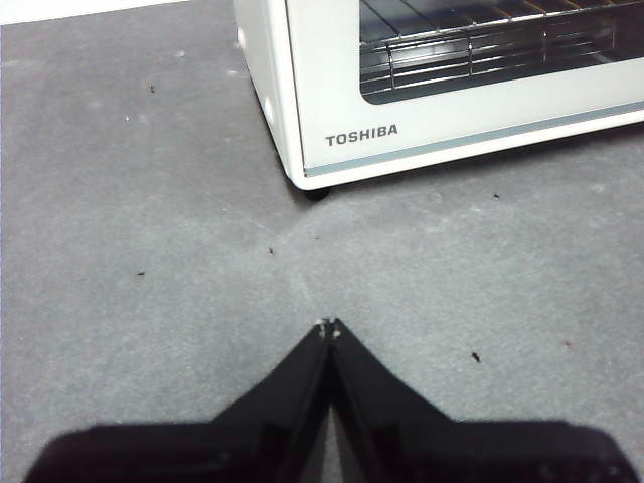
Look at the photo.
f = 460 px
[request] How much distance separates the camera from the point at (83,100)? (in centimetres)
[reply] About 40.9 cm.
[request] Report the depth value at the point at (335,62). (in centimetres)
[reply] About 21.3 cm.
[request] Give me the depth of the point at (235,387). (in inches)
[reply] About 7.8 in.
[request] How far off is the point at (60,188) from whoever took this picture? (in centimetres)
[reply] About 31.2 cm.
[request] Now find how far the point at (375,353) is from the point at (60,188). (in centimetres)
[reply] About 24.5 cm.
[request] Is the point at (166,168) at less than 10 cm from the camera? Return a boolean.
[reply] False
